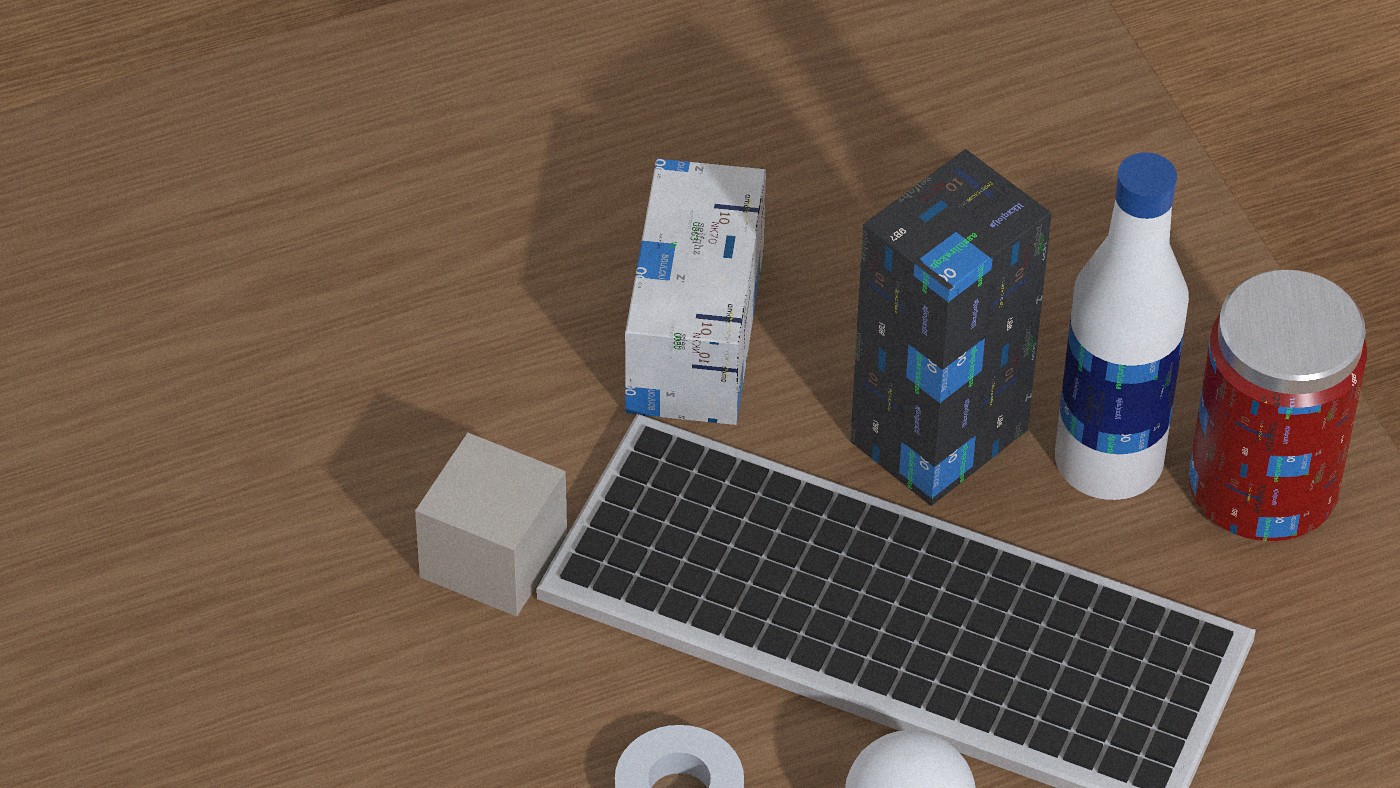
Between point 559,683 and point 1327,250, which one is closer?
point 559,683

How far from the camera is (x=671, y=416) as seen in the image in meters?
2.364

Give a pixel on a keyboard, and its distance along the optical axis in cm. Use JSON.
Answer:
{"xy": [896, 615], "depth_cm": 226.1}

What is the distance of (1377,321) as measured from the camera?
3.538 metres

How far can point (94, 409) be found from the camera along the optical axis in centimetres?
236.6

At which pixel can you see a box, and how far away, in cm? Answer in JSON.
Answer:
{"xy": [695, 291], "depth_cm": 233.1}

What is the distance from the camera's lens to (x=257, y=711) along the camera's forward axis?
2.240 meters

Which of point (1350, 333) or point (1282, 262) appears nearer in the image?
point (1350, 333)

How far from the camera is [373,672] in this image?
225.6cm

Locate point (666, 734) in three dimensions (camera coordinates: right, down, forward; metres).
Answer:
(-0.017, 0.175, 2.210)

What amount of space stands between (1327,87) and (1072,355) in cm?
149.6

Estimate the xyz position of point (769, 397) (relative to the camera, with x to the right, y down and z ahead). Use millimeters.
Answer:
(38, 2, 2376)

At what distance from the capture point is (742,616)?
2260 mm

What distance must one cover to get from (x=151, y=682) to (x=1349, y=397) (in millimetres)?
644

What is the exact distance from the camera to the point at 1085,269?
7.341ft

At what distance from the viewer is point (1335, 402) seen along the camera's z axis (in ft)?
7.303

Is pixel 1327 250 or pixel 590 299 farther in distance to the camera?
pixel 1327 250

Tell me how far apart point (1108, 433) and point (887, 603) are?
151 millimetres

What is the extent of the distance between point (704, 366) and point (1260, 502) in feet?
1.010
